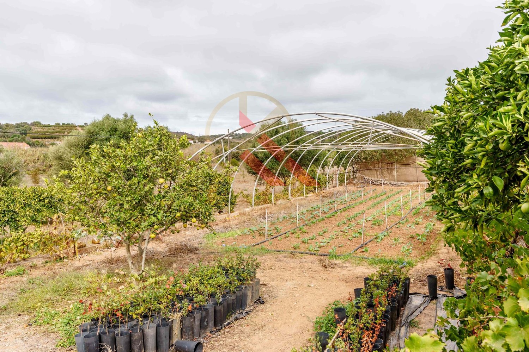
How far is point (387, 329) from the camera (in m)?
4.215
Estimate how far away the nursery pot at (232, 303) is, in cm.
512.9
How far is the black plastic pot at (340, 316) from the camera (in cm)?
448.4
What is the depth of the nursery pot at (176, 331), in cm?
429.3
